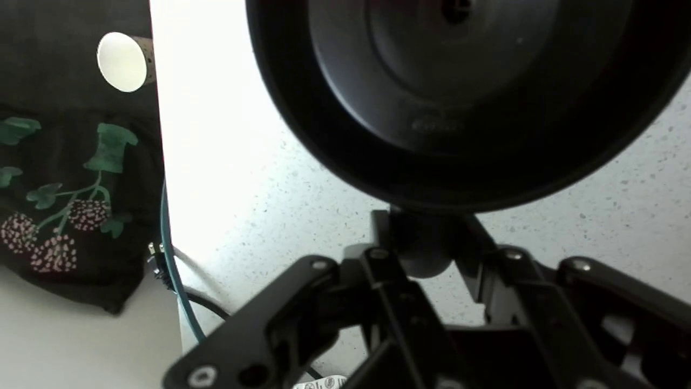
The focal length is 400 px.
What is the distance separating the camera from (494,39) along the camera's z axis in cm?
12.7

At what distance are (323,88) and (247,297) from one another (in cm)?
32.4

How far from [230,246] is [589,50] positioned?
1.122ft

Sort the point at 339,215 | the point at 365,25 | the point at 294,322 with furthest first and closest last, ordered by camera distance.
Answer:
the point at 339,215 → the point at 365,25 → the point at 294,322

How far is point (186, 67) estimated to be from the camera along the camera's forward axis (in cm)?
32.3

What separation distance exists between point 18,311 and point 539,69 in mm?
804

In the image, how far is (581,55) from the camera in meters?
0.12

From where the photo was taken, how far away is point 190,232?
1.288 ft

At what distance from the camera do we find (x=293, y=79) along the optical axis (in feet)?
0.44

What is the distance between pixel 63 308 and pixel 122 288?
0.09 meters

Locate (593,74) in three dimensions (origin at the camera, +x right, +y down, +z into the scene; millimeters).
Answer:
(76, -38, 123)

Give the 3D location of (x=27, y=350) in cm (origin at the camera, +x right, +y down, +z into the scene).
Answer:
(-47.6, 23.0, 58.9)

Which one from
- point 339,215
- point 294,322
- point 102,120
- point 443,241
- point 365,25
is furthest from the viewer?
point 102,120

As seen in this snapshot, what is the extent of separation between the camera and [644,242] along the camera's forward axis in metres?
0.31

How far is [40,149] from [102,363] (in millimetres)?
416

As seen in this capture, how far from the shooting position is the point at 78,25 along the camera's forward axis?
28.66 inches

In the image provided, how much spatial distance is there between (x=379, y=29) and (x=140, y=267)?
71.2cm

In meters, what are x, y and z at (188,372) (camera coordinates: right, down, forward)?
(-0.032, 0.036, 0.080)

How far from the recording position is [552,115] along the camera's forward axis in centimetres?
13.1

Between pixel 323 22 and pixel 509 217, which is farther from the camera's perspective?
pixel 509 217

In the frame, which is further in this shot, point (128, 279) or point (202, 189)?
point (128, 279)

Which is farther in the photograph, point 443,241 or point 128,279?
point 128,279

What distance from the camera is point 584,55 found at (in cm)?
12.2
